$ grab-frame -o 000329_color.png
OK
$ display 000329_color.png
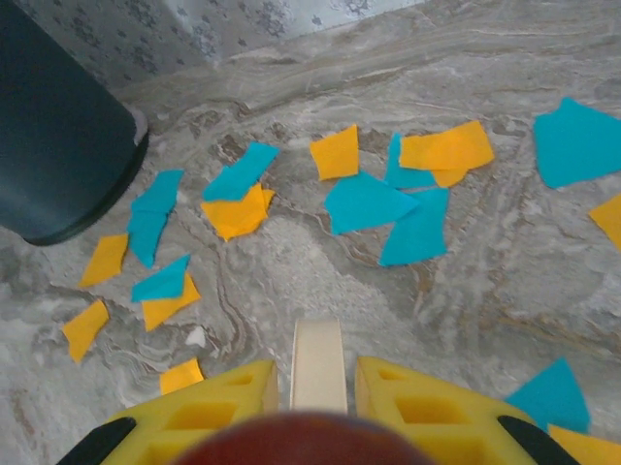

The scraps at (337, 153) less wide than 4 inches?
yes
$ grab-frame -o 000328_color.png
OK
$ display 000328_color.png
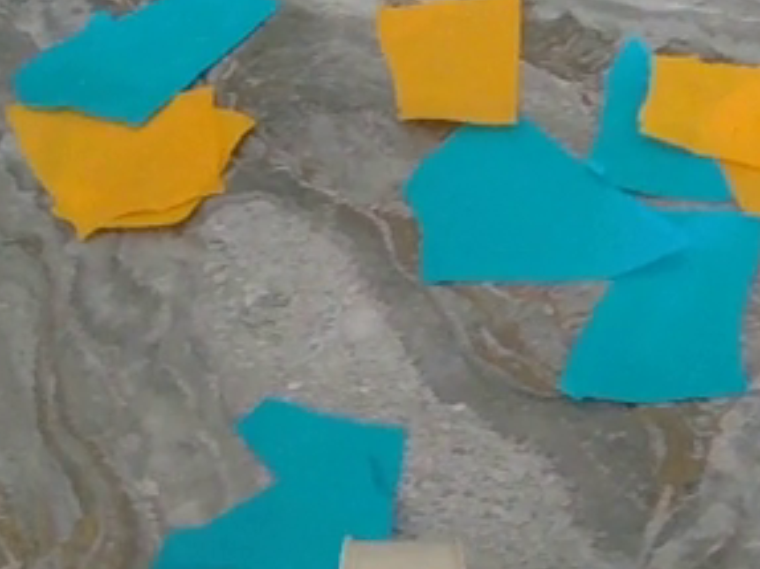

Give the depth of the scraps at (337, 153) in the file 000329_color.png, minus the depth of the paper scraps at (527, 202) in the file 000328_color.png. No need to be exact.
2 inches
